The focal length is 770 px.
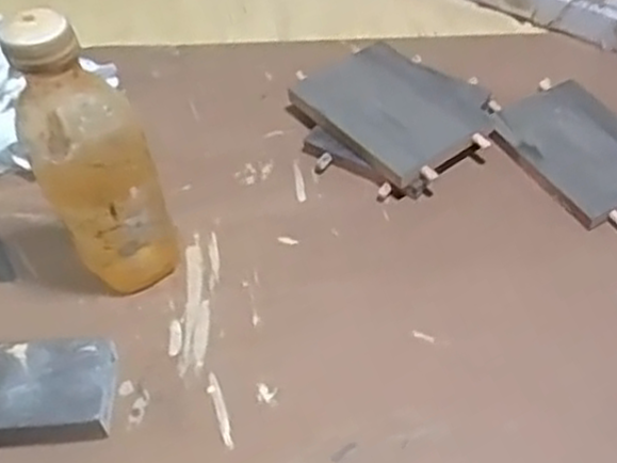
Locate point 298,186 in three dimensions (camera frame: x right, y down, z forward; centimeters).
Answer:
(-0.4, -3.8, 70.3)

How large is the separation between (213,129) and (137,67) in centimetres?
12.0

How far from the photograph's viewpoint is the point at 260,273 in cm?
64.0

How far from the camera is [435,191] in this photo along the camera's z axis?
0.689 meters

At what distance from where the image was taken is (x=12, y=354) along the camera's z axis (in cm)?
57.3

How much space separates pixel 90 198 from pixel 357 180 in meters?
0.235

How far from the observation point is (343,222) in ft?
2.198

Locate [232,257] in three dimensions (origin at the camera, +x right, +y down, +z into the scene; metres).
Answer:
(-0.057, 0.024, 0.653)

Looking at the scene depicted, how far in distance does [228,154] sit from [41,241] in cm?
17.2

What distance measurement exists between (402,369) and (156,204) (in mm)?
215

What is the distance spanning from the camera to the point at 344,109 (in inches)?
27.68

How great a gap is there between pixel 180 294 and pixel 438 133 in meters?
0.263

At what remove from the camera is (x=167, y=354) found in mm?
590

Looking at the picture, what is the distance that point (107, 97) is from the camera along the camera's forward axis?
1.787 feet

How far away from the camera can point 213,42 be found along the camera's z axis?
2.835ft

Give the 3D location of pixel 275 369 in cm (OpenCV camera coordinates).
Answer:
(-2.1, 10.3, 57.4)

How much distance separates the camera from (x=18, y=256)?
2.205 feet

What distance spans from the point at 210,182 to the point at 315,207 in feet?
0.318
